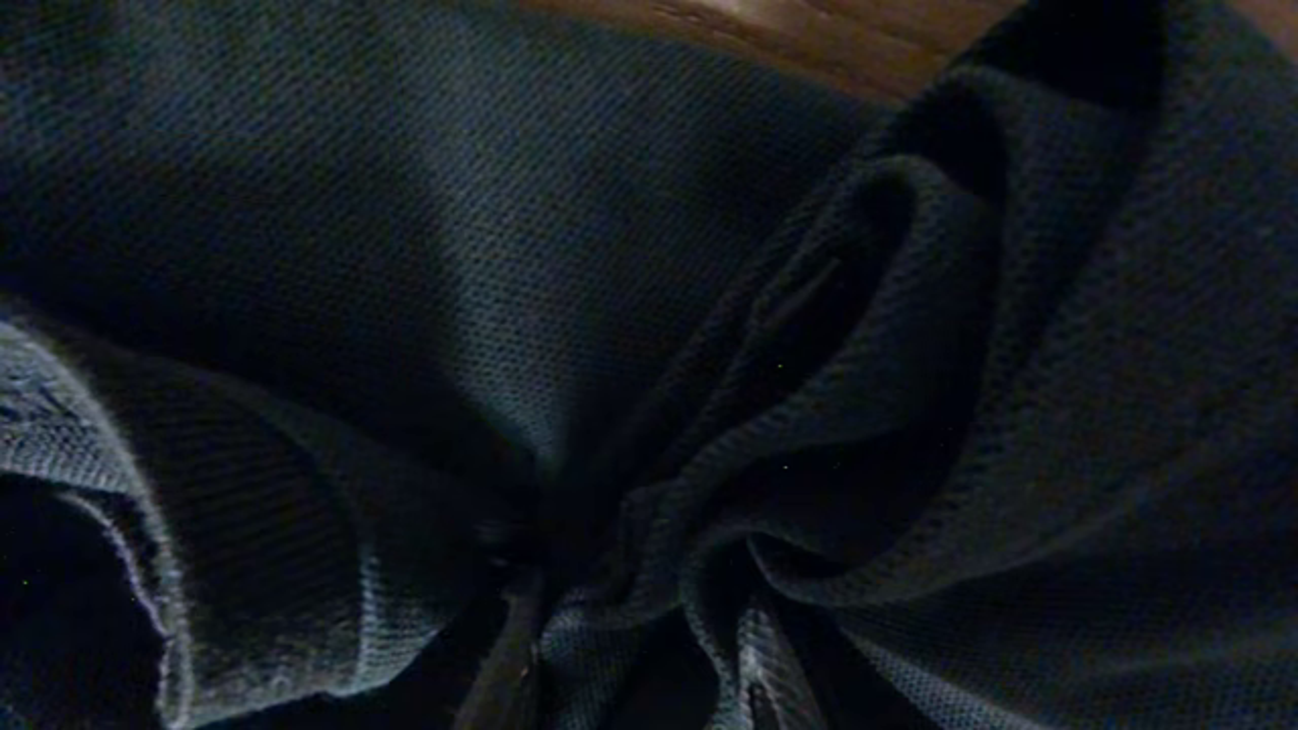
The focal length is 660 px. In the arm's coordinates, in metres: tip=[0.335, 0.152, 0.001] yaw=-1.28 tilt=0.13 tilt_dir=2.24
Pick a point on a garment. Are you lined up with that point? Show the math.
Garment: at (615, 386)
Spot straight below the gripper: (641, 603)
Gap right in the image ≈ -0.006 m
Gap up in the image ≈ 0.029 m
Image right, in the arm's axes = (cos(yaw), sin(yaw)) = (cos(-1.28), sin(-1.28)) = (0.287, -0.958)
Image up, in the arm's axes = (-sin(yaw), cos(yaw)) = (0.958, 0.287)
Move = gap right × image right + gap up × image up = -0.006 × (0.287, -0.958) + 0.029 × (0.958, 0.287) = (0.026, 0.014) m
Goal = tip + move = (0.335, 0.152) + (0.026, 0.014) = (0.361, 0.166) m
Length of the move = √(0.026² + 0.014²) = 0.030 m
Lined up (within 0.02 m)? 0.030 ≥ 0.02, so no
